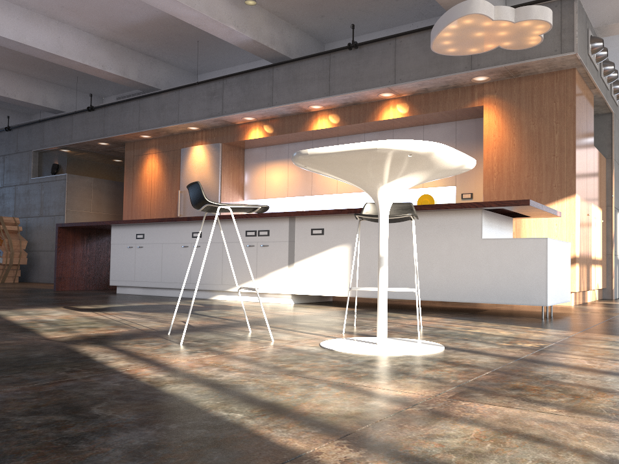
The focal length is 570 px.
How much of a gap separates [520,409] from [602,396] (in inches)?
14.7

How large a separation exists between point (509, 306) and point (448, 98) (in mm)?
2834

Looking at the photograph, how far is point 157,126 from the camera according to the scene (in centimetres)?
993

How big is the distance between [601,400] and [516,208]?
3.28 m

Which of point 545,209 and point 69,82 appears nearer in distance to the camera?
point 545,209

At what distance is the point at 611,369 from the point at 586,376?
25cm

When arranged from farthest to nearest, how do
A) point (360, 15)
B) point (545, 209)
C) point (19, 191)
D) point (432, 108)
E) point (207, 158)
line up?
point (19, 191) > point (207, 158) > point (360, 15) > point (432, 108) > point (545, 209)

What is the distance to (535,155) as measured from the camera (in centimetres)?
666

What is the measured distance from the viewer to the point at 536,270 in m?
4.56

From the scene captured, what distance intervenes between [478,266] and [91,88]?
9788mm

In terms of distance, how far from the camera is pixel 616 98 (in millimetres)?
8332

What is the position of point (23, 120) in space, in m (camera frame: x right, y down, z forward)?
(-6.86, -2.67, 14.15)

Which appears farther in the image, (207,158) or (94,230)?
(207,158)

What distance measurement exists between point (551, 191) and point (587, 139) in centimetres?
106

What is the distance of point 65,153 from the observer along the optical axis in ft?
38.4

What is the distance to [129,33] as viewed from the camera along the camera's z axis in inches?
358

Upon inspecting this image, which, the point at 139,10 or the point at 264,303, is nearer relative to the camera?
the point at 264,303

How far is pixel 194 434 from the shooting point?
133 centimetres

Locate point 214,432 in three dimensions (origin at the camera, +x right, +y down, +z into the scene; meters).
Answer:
(-0.22, 0.47, 1.34)

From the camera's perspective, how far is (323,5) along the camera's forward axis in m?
7.91

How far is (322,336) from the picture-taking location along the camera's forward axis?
3.26 metres

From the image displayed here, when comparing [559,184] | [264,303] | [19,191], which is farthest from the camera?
[19,191]

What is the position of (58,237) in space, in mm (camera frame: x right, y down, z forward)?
(-3579, 82, 8376)
